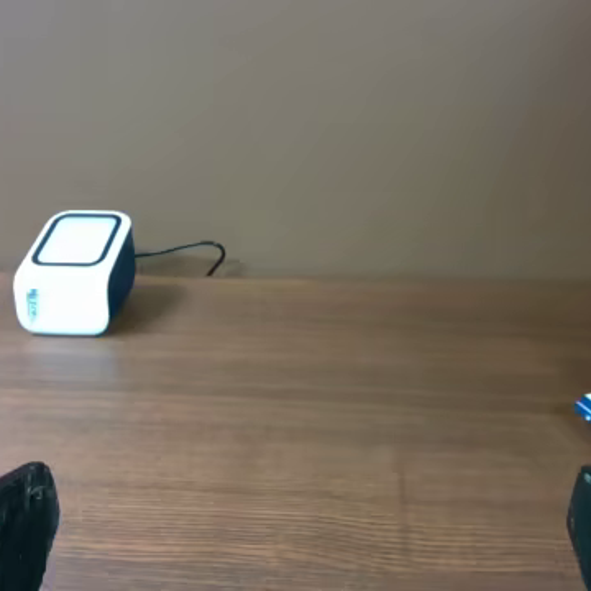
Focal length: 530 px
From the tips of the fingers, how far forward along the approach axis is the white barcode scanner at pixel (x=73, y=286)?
approximately 36.9 cm
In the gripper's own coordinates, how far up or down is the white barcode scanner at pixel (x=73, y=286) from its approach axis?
12.3 cm down
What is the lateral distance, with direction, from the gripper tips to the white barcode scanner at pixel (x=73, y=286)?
22.2 cm left
